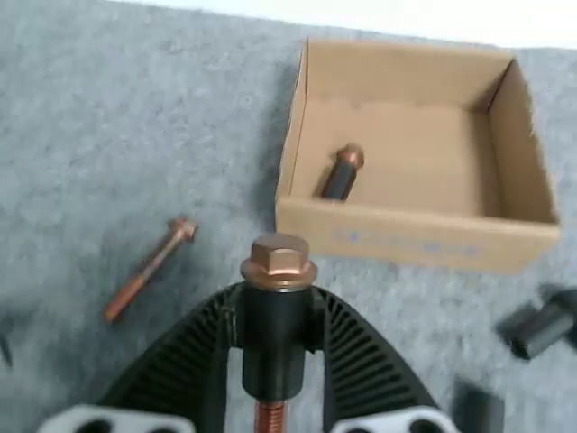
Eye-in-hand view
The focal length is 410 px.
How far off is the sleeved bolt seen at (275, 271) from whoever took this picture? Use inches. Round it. Approximately 4 in.
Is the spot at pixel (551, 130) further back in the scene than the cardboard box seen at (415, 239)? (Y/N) Y.
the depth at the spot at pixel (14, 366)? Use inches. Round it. Approximately 9 in.
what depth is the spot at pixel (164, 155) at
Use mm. Approximately 306 mm.
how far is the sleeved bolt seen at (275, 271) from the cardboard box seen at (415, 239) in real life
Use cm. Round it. Approximately 14 cm.
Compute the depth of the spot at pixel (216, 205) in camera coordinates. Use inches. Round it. Approximately 11 in.
